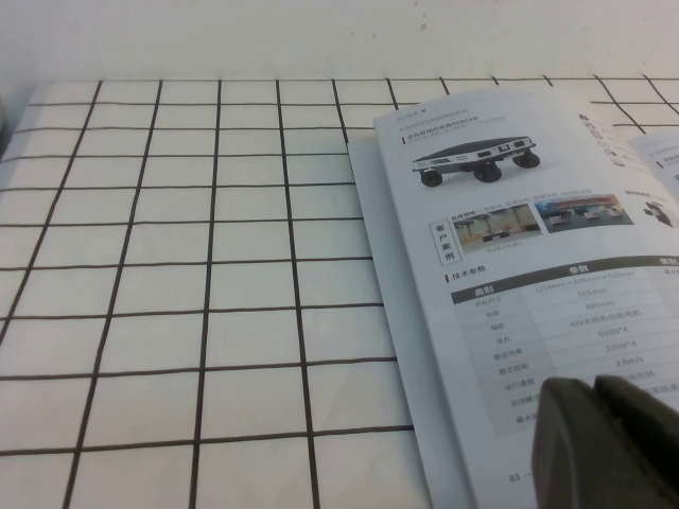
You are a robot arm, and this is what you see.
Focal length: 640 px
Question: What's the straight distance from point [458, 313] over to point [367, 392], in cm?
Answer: Going straight from point [458, 313] to point [367, 392] covers 5.8 centimeters.

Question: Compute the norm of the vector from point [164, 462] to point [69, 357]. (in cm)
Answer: A string stretched from point [164, 462] to point [69, 357] would measure 8.0 centimeters.

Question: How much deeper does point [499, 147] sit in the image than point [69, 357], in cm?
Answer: With point [69, 357] set to zero depth, point [499, 147] sits at 6.9 centimeters.

